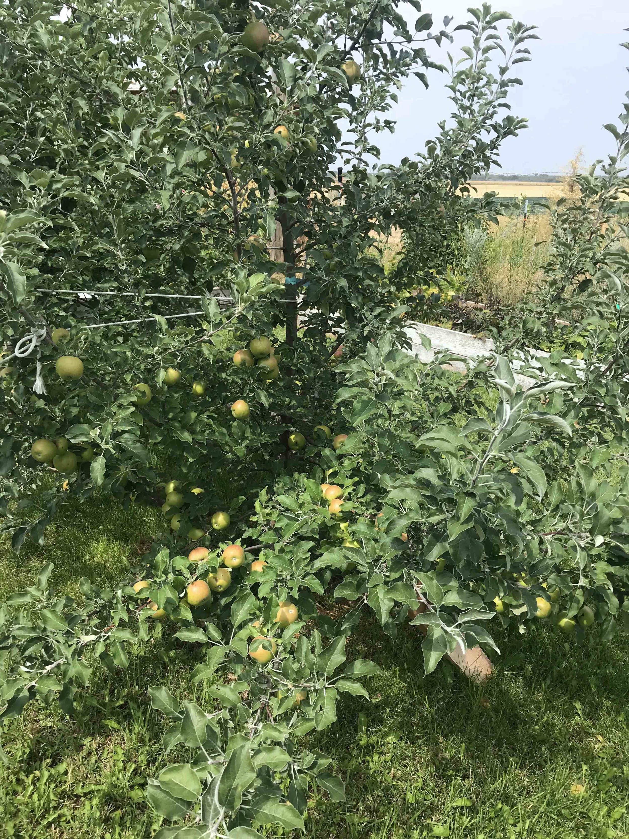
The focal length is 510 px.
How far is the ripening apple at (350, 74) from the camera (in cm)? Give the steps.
Opposite edges: (346, 59), (357, 81)
Actual size: about 9.6 cm
Size in the image = sqrt((357 - 346)^2 + (81 - 59)^2) = 25 px
Distance = focal length * actual size / size in the image = 510 * 9.6 / 25 = 195.8 cm
